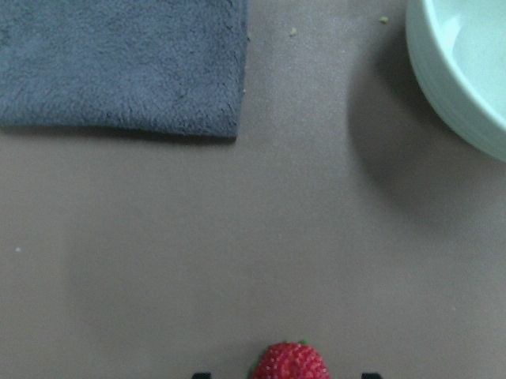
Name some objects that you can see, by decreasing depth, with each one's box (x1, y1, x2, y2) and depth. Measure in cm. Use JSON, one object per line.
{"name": "light green bowl", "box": [406, 0, 506, 161], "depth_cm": 17.6}
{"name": "blue towel", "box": [0, 0, 247, 137], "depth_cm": 16.8}

